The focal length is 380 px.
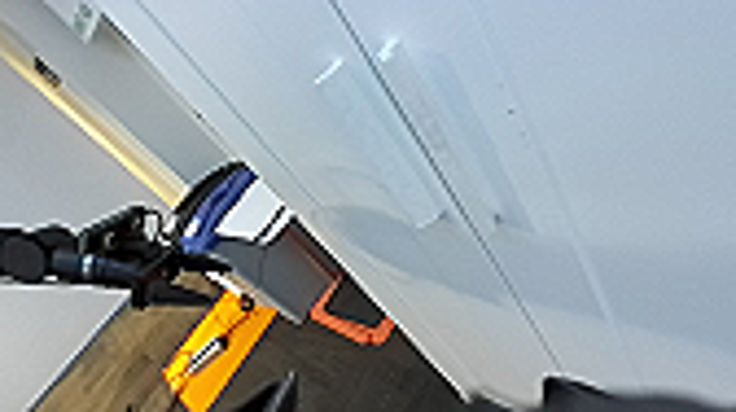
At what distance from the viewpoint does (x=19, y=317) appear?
157.0 centimetres

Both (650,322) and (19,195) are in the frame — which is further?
(19,195)

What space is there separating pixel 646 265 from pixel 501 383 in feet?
1.81

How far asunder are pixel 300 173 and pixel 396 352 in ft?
3.19

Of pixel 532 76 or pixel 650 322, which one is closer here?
pixel 532 76

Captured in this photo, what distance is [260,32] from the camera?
1.283 feet

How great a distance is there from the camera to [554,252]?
38.1 cm

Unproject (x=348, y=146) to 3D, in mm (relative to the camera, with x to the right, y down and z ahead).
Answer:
(-11, -74, 451)

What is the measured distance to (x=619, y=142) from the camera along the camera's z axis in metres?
0.26

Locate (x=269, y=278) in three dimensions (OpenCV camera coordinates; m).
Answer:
(-0.364, 0.285, 1.580)

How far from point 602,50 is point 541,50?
3.6 centimetres

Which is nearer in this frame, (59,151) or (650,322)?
(650,322)

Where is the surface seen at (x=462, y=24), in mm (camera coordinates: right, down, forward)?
(73, -129, 266)

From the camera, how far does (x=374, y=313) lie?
4.910ft

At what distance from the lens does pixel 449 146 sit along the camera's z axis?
0.36 metres

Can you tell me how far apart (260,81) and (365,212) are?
0.22m

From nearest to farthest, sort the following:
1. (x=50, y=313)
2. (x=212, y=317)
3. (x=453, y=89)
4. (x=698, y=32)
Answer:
(x=698, y=32)
(x=453, y=89)
(x=50, y=313)
(x=212, y=317)

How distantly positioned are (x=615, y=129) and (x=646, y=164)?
3.3cm

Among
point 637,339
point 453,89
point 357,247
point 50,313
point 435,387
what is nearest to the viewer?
point 453,89

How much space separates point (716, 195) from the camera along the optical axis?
240 mm

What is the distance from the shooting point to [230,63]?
1.527 ft

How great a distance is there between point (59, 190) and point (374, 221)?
5.904ft

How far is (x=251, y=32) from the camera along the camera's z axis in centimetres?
39.9
